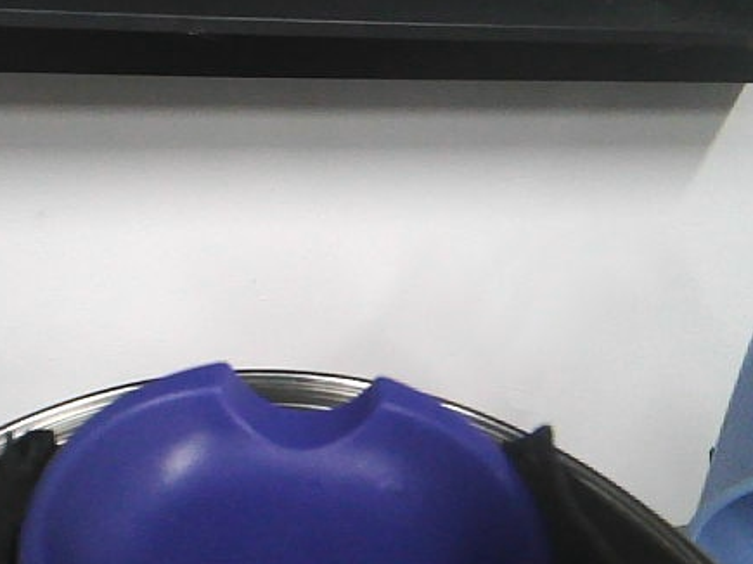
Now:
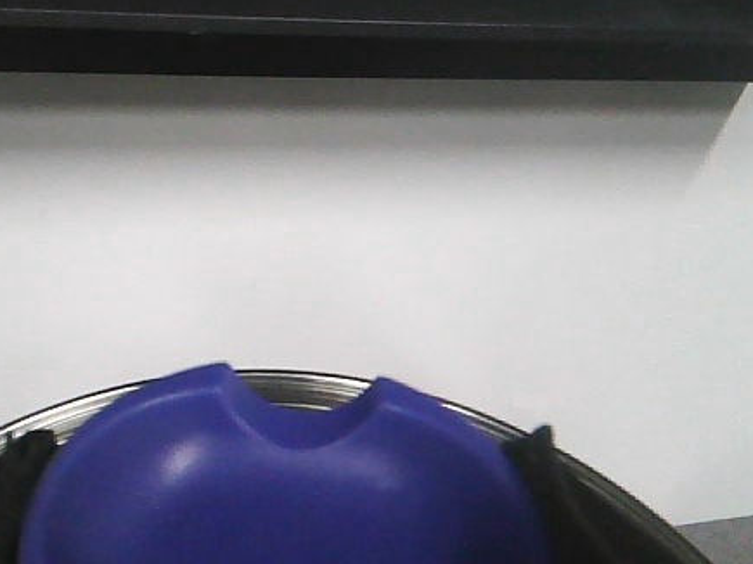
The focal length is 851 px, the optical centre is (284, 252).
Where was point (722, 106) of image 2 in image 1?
[721, 106]
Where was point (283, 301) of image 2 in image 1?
[281, 301]
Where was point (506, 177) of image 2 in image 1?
[504, 177]
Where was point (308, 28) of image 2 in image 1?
[308, 29]
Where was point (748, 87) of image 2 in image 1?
[746, 88]
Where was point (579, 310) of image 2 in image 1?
[576, 310]
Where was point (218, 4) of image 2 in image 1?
[218, 5]
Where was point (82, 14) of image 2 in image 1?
[81, 15]
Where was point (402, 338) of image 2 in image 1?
[400, 337]
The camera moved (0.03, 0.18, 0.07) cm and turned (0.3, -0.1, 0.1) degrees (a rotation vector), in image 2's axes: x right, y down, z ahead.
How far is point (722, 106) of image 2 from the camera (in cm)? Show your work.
Match in image 1: (721, 106)
Lens distortion: small
Corrected for the turn = (721, 106) rotated by (-0.3, 0.1, -0.1) degrees = (722, 110)
Disparity in y = 110 − 106 = 4 px, too small to triangulate
Estimated depth ≈ 46.9 cm
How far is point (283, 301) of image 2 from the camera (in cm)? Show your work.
Match in image 1: (281, 301)
Lens distortion: small
Corrected for the turn = (281, 301) rotated by (-0.3, 0.1, -0.1) degrees = (283, 305)
Disparity in y = 305 − 301 = 4 px, too small to triangulate
Estimated depth ≈ 44.1 cm
